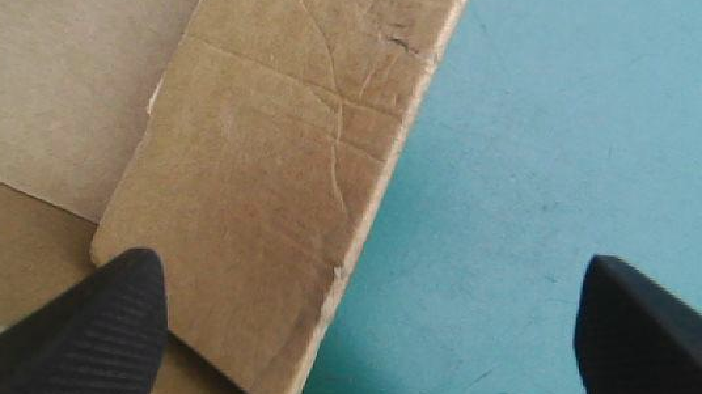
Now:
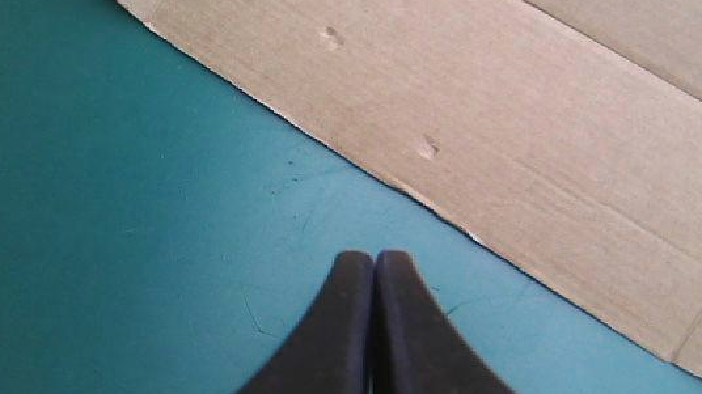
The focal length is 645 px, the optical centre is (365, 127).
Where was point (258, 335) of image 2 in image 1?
out of view
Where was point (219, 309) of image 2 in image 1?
out of view
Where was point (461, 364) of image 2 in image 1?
on the gripper
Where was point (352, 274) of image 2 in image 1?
on the gripper
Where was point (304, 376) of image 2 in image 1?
on the gripper
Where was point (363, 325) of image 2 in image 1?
on the gripper
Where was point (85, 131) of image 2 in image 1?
out of view
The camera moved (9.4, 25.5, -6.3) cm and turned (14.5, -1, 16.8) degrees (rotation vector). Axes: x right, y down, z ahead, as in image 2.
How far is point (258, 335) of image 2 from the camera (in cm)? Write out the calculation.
Same point in image 1: out of view, so can't triangulate
Estimated depth ≈ 27.8 cm
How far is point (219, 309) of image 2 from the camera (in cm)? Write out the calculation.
Same point in image 1: out of view, so can't triangulate
Estimated depth ≈ 28.1 cm
